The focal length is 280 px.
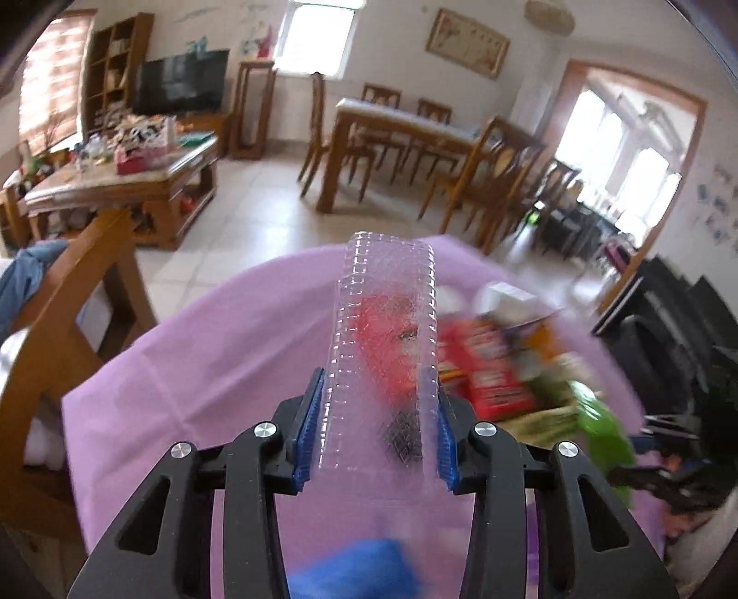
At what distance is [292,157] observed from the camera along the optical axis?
2.785 meters

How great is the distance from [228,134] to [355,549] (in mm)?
3299

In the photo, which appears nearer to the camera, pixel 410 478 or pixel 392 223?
pixel 410 478

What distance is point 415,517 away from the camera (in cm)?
17.4

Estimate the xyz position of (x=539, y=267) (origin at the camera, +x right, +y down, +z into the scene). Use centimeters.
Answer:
(157.6, -39.3, 228.8)

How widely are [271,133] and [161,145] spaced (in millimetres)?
1804

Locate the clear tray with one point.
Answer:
[385, 341]

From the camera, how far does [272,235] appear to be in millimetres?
1644

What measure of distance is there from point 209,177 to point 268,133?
1.499 metres

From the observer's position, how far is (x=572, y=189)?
2368 mm

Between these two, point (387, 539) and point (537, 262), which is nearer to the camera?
point (387, 539)

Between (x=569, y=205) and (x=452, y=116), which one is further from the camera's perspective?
(x=452, y=116)

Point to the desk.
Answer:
(222,350)

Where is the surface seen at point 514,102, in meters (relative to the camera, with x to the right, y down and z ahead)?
(1.830, -2.624, 2.541)

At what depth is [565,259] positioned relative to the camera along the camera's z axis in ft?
8.852

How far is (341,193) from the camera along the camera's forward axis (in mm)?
2296

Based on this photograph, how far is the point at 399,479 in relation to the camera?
8.0cm

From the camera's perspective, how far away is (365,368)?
10.0cm

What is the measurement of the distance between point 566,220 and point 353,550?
125.42 inches
